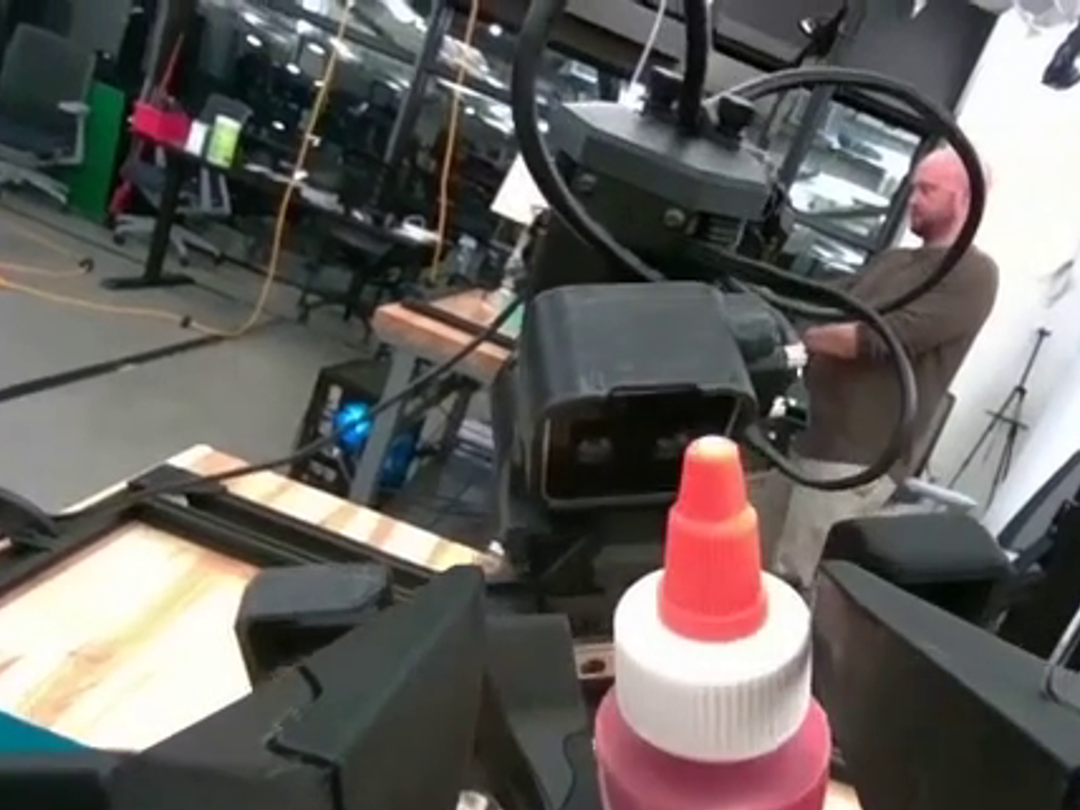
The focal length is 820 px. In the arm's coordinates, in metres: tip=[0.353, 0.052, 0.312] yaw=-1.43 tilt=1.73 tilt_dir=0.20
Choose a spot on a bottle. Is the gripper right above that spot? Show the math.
Bottle: at (710, 733)
Going straight down, the gripper lands at: (656, 604)
Offset right in the image: about 0.009 m
Offset up in the image: about -0.011 m
Image right, in the arm's axes = (cos(yaw), sin(yaw)) = (cos(-1.43), sin(-1.43)) = (0.140, -0.990)
Image up, in the arm's axes = (-sin(yaw), cos(yaw)) = (0.990, 0.140)
Move = offset right * image right + offset up * image up = 0.009 * (0.140, -0.990) + (-0.011) * (0.990, 0.140) = (-0.010, -0.010) m
Target = tip + move = (0.353, 0.052) + (-0.010, -0.010) = (0.343, 0.042) m
Length of the move = sqrt((-0.010)^2 + (-0.010)^2) = 0.014 m
Lined up (within 0.02 m)? 0.014 < 0.02, so yes
